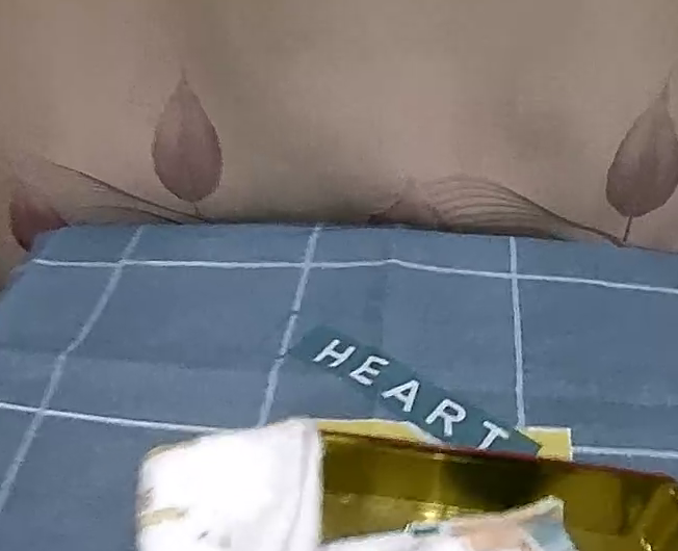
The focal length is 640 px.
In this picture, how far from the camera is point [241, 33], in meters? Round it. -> around 0.34 m
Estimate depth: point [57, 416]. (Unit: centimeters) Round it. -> around 31 cm
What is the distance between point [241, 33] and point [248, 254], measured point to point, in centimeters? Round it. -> around 14 cm
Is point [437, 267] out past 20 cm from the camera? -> yes
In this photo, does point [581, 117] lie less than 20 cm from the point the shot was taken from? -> no
